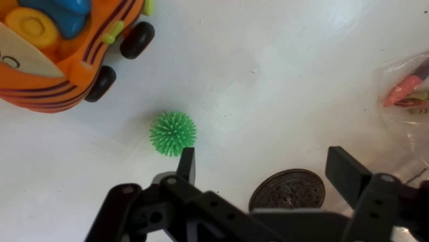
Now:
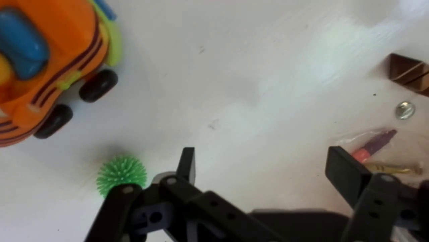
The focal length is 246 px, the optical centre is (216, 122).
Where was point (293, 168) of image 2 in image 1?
[337, 105]
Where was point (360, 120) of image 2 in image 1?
[411, 43]
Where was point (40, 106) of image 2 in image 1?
[91, 63]
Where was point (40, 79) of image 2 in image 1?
[86, 34]
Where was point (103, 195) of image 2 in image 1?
[158, 149]
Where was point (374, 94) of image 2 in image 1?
[425, 12]
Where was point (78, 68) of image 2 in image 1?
[121, 18]
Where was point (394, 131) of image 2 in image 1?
out of view
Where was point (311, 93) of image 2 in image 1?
[356, 19]
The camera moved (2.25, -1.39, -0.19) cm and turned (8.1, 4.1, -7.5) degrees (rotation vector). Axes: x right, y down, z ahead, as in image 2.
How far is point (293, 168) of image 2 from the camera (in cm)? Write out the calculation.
In image 1: (337, 105)
Lens distortion: small
With the camera's turn undone = (337, 105) rotated by (-8.1, -4.1, 7.5) degrees = (315, 154)
Parallax in x = 315 - 293 = 22 px
Pixels from centre = 315 - 216 = 99 px
Depth = (focal length × move right - pixels from centre × move ahead) / parallax = (246 × 2.25 - 99 × (-0.19)) / 22 = (553.5 - (-18.81)) / 22 = 572.31 / 22 = 26.0 cm
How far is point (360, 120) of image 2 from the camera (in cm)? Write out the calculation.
In image 1: (411, 43)
Lens distortion: small
With the camera's turn undone = (411, 43) rotated by (-8.1, -4.1, 7.5) degrees = (385, 106)
Parallax in x = 385 - 360 = 25 px
Pixels from centre = 385 - 216 = 169 px
Depth = (focal length × move right - pixels from centre × move ahead) / parallax = (246 × 2.25 - 169 × (-0.19)) / 25 = (553.5 - (-32.11)) / 25 = 585.61 / 25 = 23.4 cm
